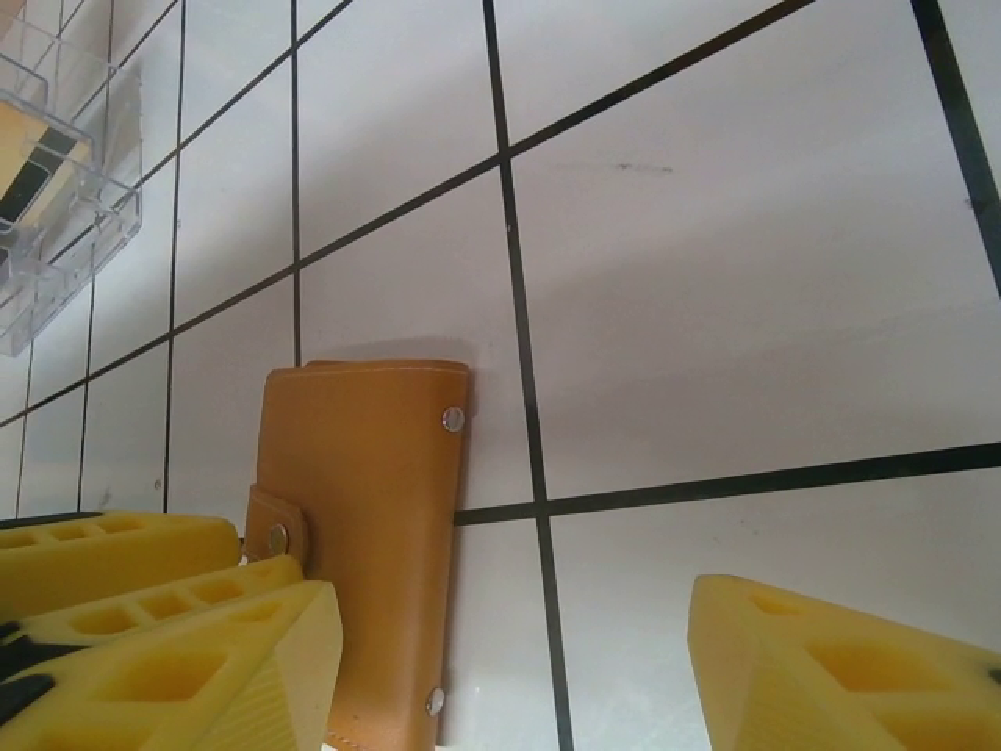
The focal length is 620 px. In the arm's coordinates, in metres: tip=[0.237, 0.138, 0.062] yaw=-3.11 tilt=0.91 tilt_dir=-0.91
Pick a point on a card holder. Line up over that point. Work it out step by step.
Card holder: pixel (362, 471)
Where the gripper would land: (661, 581)
Gap right in the picture ≈ -0.075 m
Gap up in the picture ≈ 0.028 m
Picture right, in the arm's axes = (cos(yaw), sin(yaw)) = (cos(-3.11), sin(-3.11)) = (-1.000, -0.032)
Picture up, in the arm's axes = (-sin(yaw), cos(yaw)) = (0.032, -1.000)
Move = gap right × picture right + gap up × picture up = -0.075 × (-1.000, -0.032) + 0.028 × (0.032, -1.000) = (0.076, -0.026) m
Target = tip + move = (0.237, 0.138) + (0.076, -0.026) = (0.313, 0.112) m
Distance to move = √(0.076² + (-0.026)²) = 0.080 m
Already lined up (within 0.02 m)? 0.080 ≥ 0.02, so no
